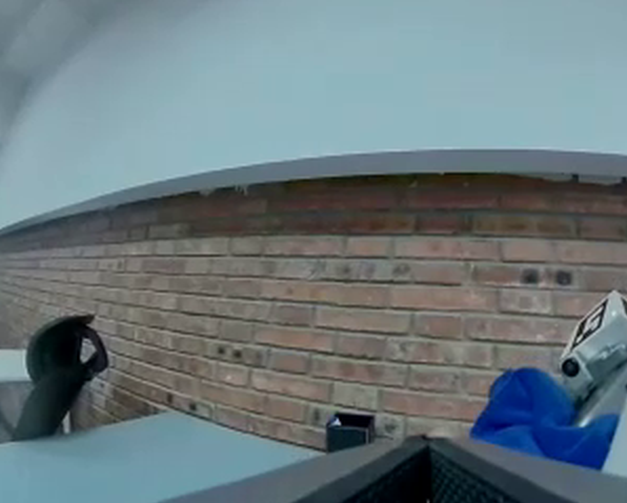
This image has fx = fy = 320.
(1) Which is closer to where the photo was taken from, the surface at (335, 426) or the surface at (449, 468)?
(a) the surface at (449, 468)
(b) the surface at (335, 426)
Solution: a
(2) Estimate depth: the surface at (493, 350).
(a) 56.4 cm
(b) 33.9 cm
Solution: a
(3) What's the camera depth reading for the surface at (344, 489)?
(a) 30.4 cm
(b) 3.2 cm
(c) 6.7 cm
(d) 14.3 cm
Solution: c
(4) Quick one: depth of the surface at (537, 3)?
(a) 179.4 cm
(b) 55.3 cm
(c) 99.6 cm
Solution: b
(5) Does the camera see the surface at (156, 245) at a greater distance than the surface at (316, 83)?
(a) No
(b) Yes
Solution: b
